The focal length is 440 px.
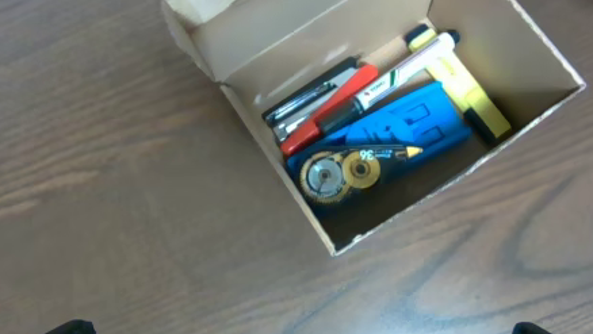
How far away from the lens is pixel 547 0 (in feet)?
1.283

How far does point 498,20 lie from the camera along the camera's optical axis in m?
0.307

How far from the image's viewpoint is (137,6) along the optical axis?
0.428 meters

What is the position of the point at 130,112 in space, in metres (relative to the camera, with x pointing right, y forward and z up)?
(-0.152, 0.405, 0.049)

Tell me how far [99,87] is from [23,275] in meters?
0.182

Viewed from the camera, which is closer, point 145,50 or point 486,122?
point 486,122

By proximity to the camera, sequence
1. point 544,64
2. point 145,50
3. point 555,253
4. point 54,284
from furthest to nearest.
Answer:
point 145,50, point 54,284, point 555,253, point 544,64

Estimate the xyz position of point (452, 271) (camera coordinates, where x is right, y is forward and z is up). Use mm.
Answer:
(126, 350, -84)

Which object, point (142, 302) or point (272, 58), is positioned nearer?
point (272, 58)

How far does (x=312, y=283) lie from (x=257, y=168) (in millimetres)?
108

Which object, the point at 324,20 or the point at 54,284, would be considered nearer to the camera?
the point at 324,20

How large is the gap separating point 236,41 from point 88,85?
0.175 meters

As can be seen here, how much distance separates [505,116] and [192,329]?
31.3 centimetres

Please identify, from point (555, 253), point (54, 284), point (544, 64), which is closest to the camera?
point (544, 64)

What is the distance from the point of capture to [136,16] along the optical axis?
0.425 m

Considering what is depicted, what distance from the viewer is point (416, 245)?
35.7 cm

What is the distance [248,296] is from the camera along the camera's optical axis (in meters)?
0.360

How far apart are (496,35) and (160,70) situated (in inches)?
11.20

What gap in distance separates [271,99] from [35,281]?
261 mm

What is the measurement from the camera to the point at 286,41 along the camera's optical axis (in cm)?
30.4

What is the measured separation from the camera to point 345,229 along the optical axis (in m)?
0.364

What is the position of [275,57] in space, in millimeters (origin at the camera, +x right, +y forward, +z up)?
(-15, 313, 76)

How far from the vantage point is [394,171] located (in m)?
0.350
